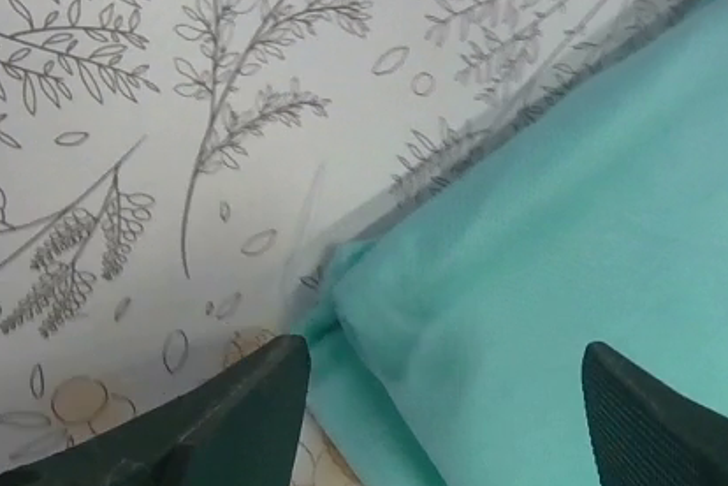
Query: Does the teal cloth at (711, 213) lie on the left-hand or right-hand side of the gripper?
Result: right
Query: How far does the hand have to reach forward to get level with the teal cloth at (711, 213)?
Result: approximately 7.7 cm
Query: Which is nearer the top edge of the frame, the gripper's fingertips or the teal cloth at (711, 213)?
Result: the teal cloth at (711, 213)
